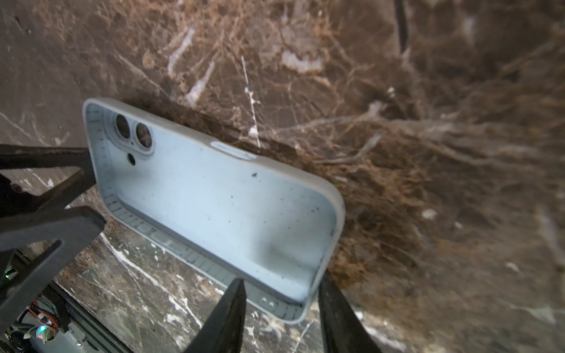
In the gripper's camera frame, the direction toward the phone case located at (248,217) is up.
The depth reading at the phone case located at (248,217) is 100 millimetres.
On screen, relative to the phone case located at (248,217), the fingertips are lower.
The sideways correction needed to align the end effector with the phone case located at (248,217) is 16 millimetres left.
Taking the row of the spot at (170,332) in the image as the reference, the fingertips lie above it.
